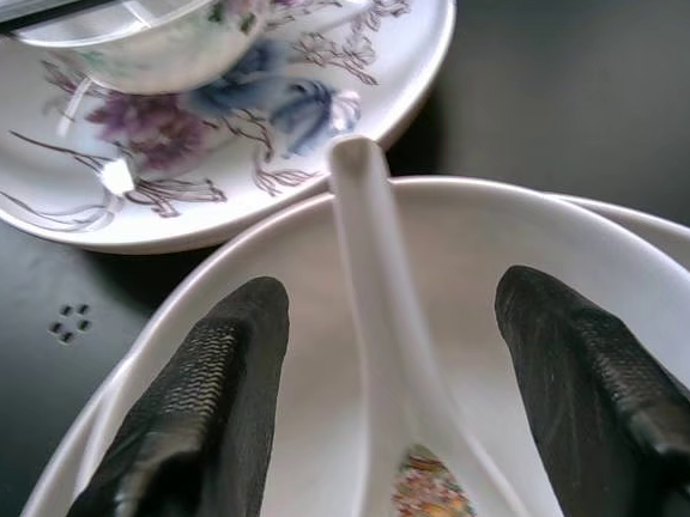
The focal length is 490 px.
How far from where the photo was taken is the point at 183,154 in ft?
0.685

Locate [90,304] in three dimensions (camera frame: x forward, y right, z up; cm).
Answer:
(18.9, -9.8, -1.8)

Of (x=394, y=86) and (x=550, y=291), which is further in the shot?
(x=394, y=86)

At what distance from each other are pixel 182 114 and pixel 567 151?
0.164 metres

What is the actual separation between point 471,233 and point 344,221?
0.108 ft

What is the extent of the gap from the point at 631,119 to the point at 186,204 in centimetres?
17.8

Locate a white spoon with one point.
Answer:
(382, 322)

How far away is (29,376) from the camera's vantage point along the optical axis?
0.583 feet

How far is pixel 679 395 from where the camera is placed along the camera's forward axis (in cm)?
5.8

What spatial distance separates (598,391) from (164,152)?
19.6cm

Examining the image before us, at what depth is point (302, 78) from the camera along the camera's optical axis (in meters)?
0.218

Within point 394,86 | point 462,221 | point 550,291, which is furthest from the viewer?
point 394,86

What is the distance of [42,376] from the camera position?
17.7 centimetres

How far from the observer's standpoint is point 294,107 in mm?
211

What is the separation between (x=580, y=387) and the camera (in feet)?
0.218

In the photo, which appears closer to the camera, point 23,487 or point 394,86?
point 23,487

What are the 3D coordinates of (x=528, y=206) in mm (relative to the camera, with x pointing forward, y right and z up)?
(115, 44, 12)

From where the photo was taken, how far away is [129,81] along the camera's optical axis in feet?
0.657
